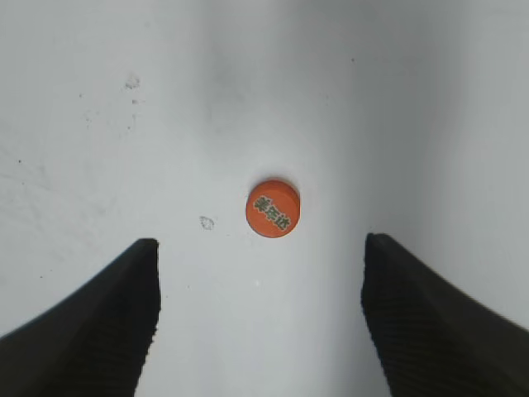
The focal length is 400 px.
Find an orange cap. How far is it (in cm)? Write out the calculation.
Pixel: (273, 206)
Opposite edges: (273, 180), (273, 237)
Apparent size = 237 - 180 = 57 px
Actual size: about 3.0 cm
Depth = focal length * actual size / apparent size = 400 * 3.0 / 57 = 21.1 cm
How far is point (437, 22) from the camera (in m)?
0.19
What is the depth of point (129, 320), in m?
0.10
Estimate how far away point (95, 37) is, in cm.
20.4
